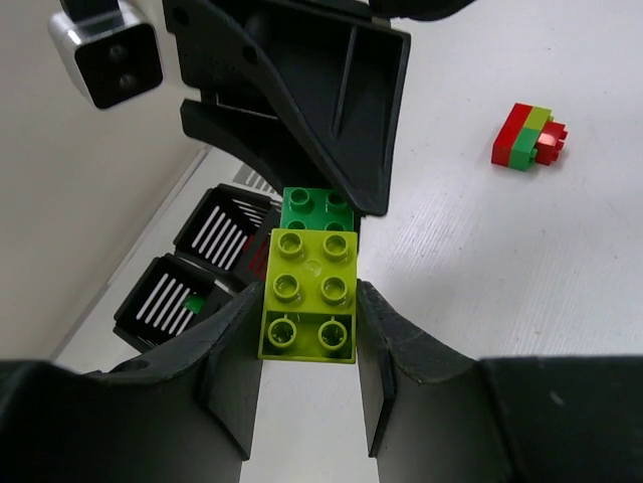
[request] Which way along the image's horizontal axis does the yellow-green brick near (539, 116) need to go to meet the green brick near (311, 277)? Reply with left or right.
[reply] left
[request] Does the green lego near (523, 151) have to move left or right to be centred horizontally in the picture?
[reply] left
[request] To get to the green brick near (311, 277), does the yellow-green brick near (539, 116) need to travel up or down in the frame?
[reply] down
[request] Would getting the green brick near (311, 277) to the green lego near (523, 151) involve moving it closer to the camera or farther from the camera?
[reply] farther
